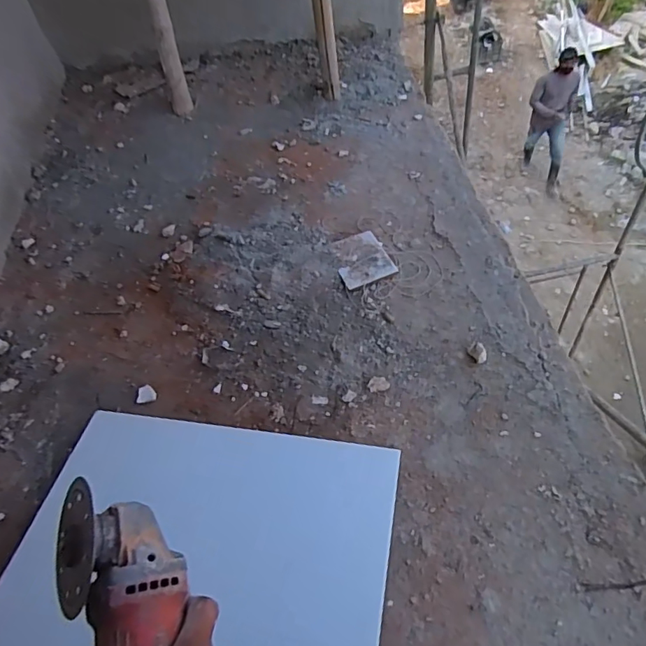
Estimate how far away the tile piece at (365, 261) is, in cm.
102.0
